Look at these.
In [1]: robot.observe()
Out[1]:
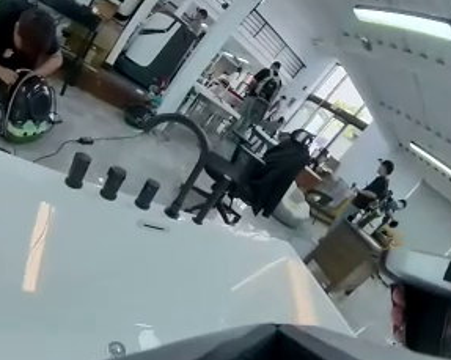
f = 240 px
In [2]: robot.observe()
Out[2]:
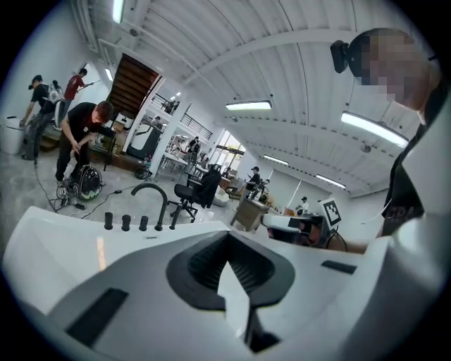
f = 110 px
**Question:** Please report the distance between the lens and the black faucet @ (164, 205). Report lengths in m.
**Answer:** 0.54

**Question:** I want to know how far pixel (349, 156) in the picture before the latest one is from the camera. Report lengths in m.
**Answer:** 4.34

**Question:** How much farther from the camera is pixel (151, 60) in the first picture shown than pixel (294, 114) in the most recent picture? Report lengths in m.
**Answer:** 1.18

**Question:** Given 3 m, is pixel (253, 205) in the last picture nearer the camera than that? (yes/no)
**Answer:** yes

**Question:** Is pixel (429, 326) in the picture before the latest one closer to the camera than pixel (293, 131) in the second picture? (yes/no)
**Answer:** yes

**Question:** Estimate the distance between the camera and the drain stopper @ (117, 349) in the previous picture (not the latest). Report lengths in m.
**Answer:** 0.56

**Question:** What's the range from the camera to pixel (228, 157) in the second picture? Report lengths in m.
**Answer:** 4.63

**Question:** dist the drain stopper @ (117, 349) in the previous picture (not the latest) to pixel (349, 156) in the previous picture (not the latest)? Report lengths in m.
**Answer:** 4.80

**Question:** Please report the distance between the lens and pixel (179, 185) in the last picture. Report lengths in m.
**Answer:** 1.85

